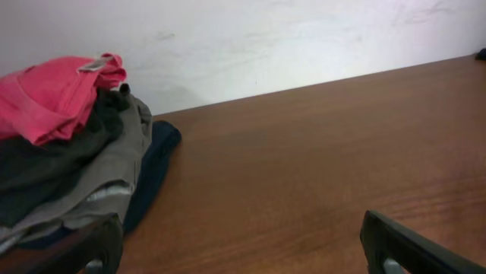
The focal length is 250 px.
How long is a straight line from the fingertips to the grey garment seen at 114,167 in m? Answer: It measures 0.254 metres.
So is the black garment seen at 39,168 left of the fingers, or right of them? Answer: Should be left.
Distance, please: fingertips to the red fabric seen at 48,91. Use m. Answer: About 0.319 metres.
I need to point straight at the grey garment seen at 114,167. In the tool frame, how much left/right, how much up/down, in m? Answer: In the tool frame, pointing the fingers straight at the grey garment seen at 114,167 calls for a shift of 0.156 metres left and 0.090 metres down.
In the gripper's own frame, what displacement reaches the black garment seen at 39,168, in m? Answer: Go 0.225 metres left, 0.077 metres down and 0.156 metres forward.
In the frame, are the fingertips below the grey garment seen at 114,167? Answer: Yes.
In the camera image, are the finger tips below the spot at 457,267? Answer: No.
